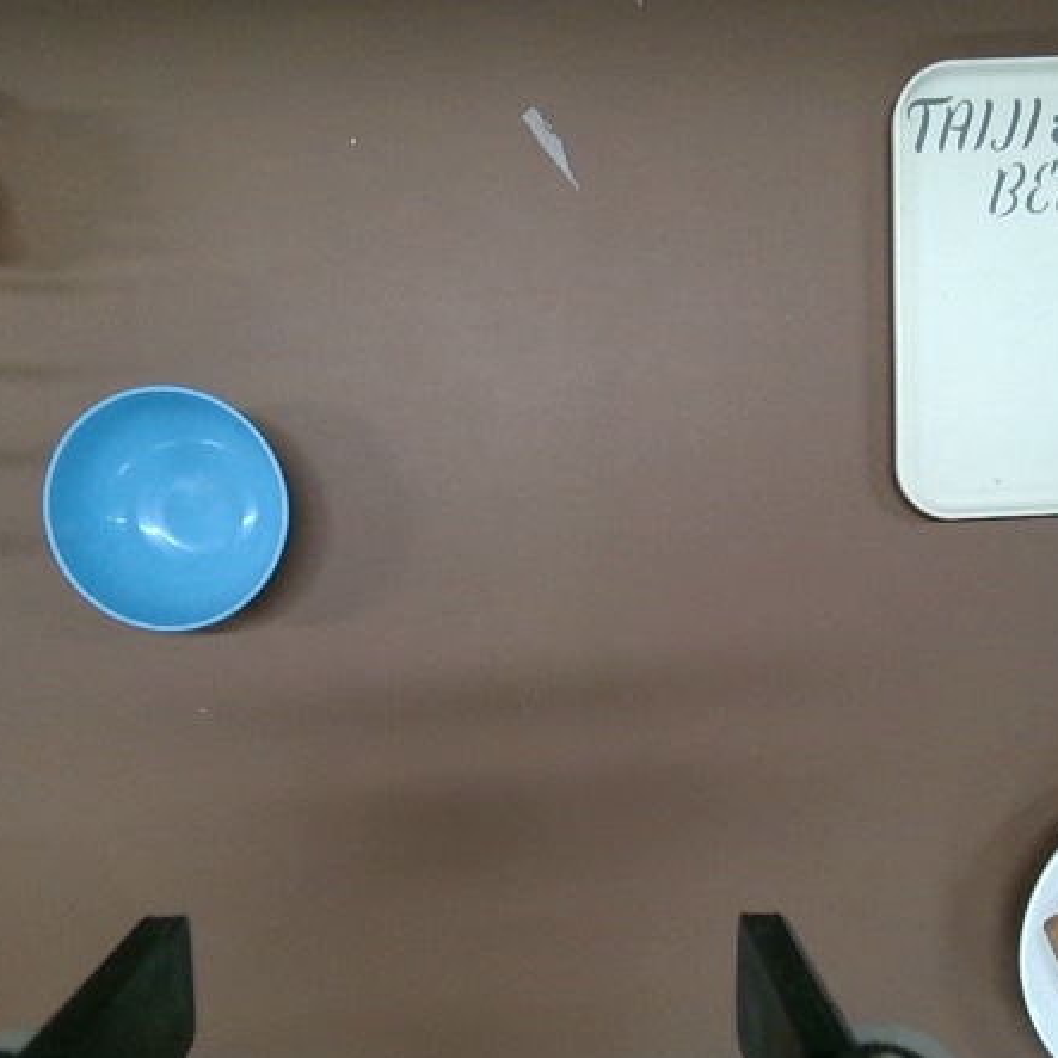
Question: how wide would u say the blue bowl at (165, 507) is
Answer: Approx. 0.129 m.

Question: Where along the depth axis is the blue bowl at (165, 507), counting from the camera?
Answer: Approx. 0.543 m.

